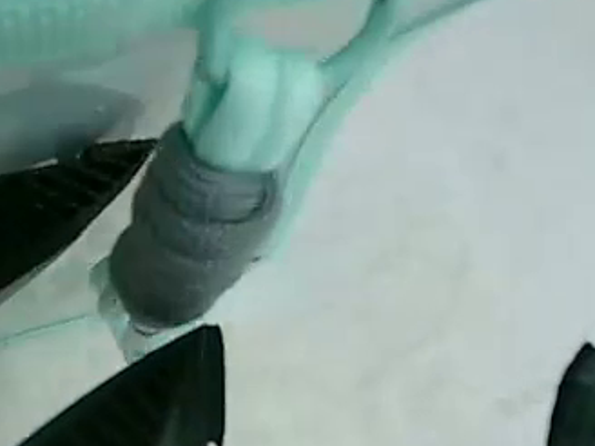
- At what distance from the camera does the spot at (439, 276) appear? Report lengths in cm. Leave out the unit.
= 31.4
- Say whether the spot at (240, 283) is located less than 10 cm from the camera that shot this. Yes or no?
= no
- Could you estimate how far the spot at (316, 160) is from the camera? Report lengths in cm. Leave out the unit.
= 32.4
